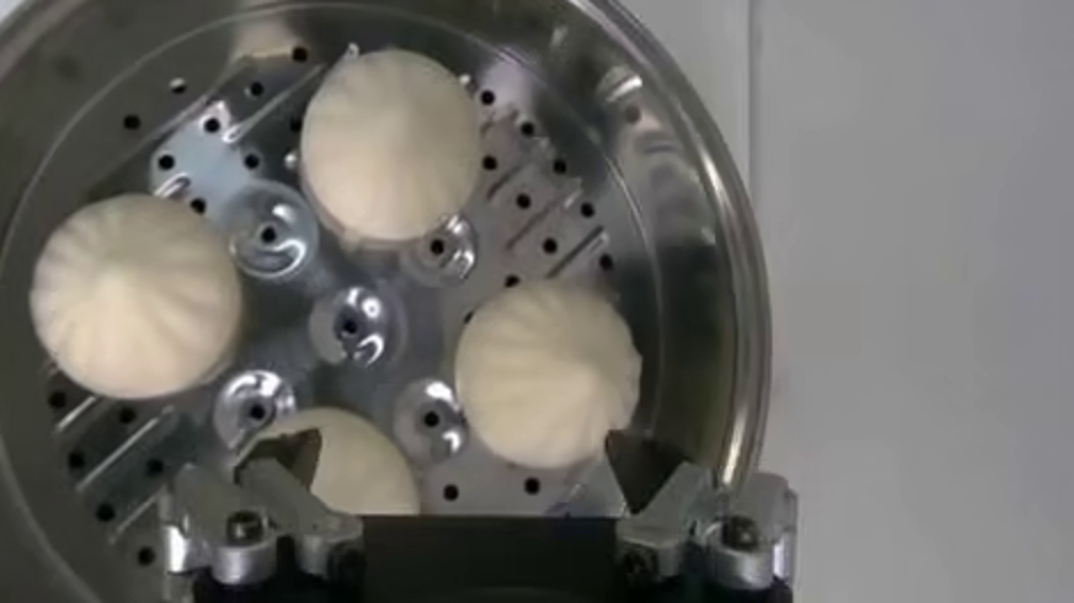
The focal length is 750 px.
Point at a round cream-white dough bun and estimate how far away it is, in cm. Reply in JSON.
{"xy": [135, 282], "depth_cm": 25.9}
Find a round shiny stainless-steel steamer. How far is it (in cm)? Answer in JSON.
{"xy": [135, 87], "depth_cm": 31.7}
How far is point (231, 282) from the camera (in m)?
0.287
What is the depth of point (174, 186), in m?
0.315
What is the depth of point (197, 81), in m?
0.322
